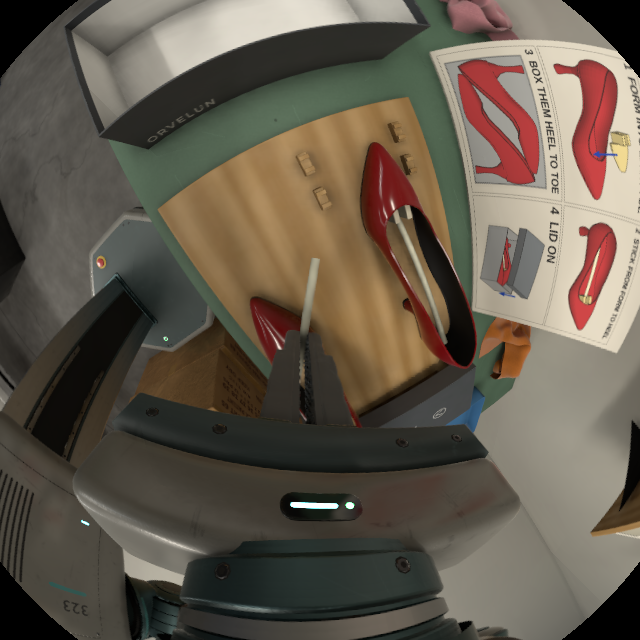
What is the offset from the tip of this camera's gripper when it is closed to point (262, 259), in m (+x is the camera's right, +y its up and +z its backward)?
(-0.046, 0.085, -0.039)

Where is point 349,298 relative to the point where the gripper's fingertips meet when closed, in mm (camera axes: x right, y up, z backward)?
(52, 48, -91)

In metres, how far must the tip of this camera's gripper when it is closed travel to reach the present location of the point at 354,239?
0.135

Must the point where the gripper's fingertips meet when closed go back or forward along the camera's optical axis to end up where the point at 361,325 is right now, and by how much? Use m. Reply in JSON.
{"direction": "forward", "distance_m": 0.118}

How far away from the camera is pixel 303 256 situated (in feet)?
0.839

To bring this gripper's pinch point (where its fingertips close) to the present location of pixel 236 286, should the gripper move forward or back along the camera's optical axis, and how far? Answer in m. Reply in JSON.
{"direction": "forward", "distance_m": 0.047}

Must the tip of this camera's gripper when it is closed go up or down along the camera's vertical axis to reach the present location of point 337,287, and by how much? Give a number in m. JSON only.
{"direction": "up", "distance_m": 0.060}

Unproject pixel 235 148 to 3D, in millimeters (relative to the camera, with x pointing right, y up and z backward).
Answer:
(-83, 168, -185)

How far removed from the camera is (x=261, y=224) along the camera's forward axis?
226 mm

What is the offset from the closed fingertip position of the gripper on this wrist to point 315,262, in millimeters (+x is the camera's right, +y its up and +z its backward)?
(12, 67, 18)

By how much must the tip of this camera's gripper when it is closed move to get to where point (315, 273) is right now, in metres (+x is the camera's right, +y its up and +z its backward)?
(0.012, 0.058, 0.016)

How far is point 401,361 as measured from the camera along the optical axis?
0.388m

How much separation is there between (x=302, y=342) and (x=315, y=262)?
67 mm

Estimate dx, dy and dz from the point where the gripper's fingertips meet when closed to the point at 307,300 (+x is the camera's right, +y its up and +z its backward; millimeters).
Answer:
(5, 37, 12)

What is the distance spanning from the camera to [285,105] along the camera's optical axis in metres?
0.172

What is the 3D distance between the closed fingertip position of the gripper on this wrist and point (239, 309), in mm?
104

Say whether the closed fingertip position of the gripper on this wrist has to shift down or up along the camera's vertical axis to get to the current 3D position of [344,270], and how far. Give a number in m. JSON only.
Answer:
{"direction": "up", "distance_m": 0.079}

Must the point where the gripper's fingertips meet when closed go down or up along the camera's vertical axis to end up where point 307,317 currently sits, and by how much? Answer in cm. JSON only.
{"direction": "up", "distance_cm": 2.3}
